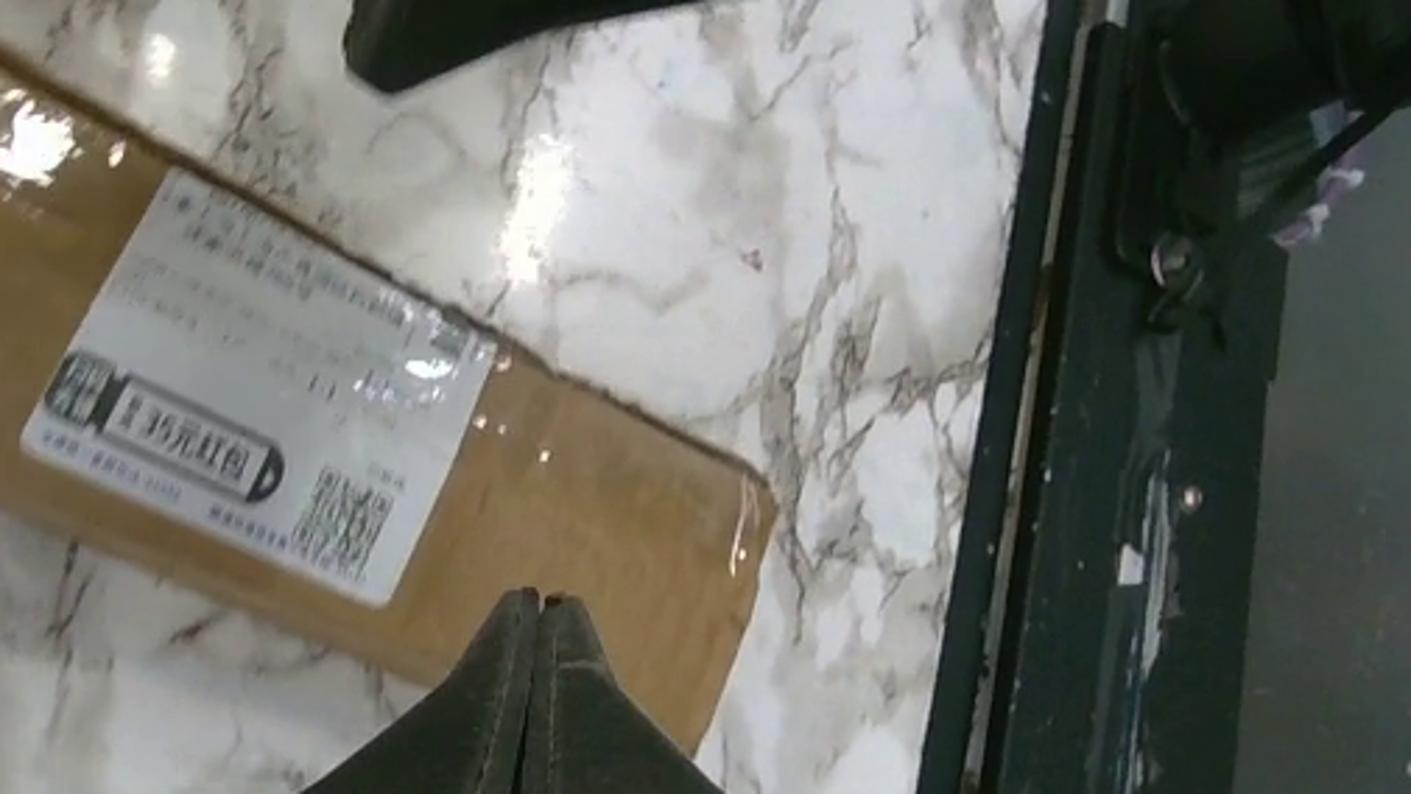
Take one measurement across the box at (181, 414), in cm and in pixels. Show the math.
True size ≈ 7.5 cm
Edges: (121, 555), (269, 208)
Size in the image = sqrt((269 - 121)^2 + (555 - 208)^2) = 377 px
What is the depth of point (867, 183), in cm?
39.5
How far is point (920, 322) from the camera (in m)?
0.40
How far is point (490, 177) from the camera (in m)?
0.33
